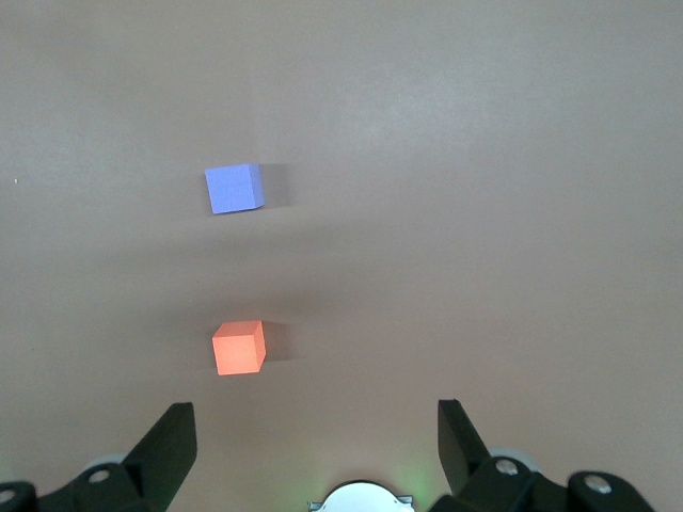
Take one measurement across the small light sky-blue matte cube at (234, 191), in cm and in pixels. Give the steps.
True size ≈ 5.9 cm
Endpoints: (231, 166), (238, 211)
Size in pixels = √((238 − 231)² + (211 − 166)²) = 46 px
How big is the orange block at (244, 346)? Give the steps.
True size ≈ 7.4 cm
Endpoints: (214, 349), (264, 345)
Size in pixels = √((264 − 214)² + (349 − 345)²) = 50 px
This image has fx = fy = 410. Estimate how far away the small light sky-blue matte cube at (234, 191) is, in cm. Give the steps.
Depth = focal length × true size / size in pixels = 410 × 5.9 / 46 = 52.6 cm
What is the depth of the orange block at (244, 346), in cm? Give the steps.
Depth = focal length × true size / size in pixels = 410 × 7.4 / 50 = 60.7 cm
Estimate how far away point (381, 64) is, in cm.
57.2
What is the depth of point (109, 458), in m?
0.727
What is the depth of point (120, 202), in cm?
62.3
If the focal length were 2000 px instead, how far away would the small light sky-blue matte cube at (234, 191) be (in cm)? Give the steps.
Depth = focal length × true size / size in pixels = 2000 × 5.9 / 46 = 256.5 cm
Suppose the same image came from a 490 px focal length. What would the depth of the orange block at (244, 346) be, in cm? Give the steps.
Depth = focal length × true size / size in pixels = 490 × 7.4 / 50 = 72.5 cm
